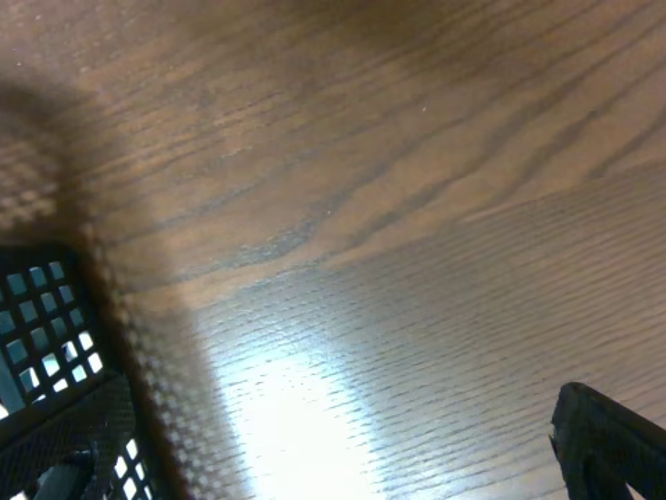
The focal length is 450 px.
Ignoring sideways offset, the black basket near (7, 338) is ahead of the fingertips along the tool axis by 7 cm.
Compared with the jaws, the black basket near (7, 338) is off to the left.
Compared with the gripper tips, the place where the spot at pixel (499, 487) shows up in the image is lower.
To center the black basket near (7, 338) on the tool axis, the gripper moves 13 cm left and 3 cm down.
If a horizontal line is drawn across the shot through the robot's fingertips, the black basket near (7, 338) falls above it.
